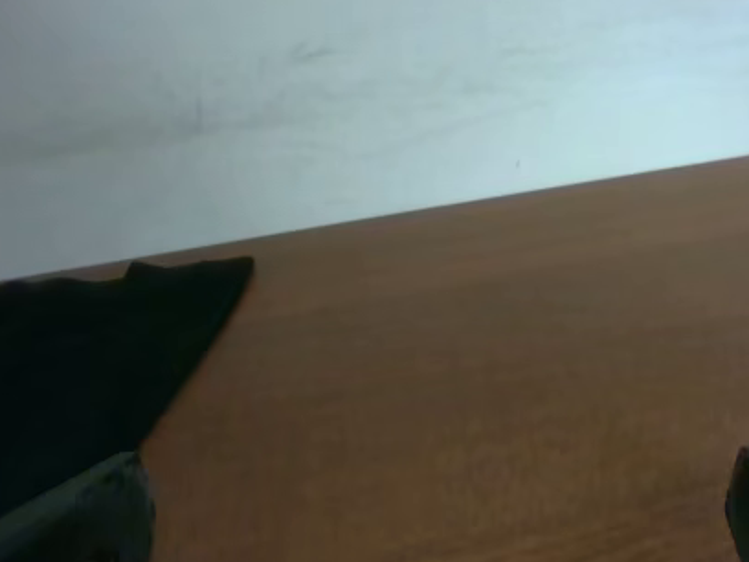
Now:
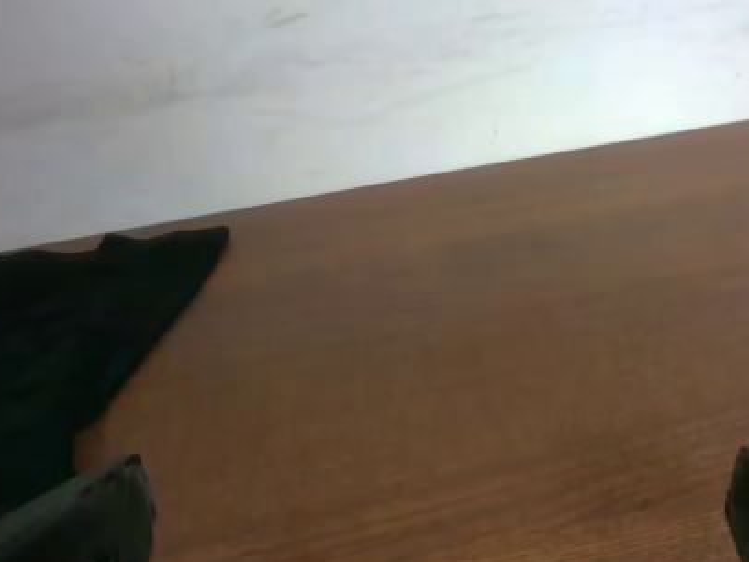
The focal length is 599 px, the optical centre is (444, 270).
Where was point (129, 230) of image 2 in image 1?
[156, 256]
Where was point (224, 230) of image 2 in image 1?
[249, 261]
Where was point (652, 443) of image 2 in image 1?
[681, 505]
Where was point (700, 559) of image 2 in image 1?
out of view
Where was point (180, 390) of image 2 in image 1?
[210, 433]
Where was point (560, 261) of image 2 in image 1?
[585, 303]
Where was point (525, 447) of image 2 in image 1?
[554, 505]
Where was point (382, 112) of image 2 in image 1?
[406, 144]
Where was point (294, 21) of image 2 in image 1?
[321, 55]
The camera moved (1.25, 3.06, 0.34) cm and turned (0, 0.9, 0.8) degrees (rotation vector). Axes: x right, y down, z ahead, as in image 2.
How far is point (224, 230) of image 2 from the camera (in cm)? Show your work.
Match in image 1: (249, 261)
Lens distortion: small
Without the rotation = (249, 261) rotated by (0, -0.9, -0.8) degrees = (238, 264)
Parallax in y = 264 − 230 = 34 px
Pixels from centre = 264 − 270 = -6 px
Depth = (focal length × move down − pixels from centre × move ahead) / parallax = (599 × 3.06 − (-6) × 0.34) / 34 = (1832.94 − (-2.04)) / 34 = 1834.98 / 34 = 54.0 cm
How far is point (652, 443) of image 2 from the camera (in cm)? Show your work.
Match in image 1: (681, 505)
Lens distortion: small
Without the rotation = (681, 505) rotated by (0, -0.9, -0.8) degrees = (673, 500)
Parallax in y = 500 − 443 = 57 px
Pixels from centre = 500 − 270 = 230 px
Depth = (focal length × move down − pixels from centre × move ahead) / parallax = (599 × 3.06 − 230 × 0.34) / 57 = (1832.94 − 78.2) / 57 = 1754.74 / 57 = 30.8 cm
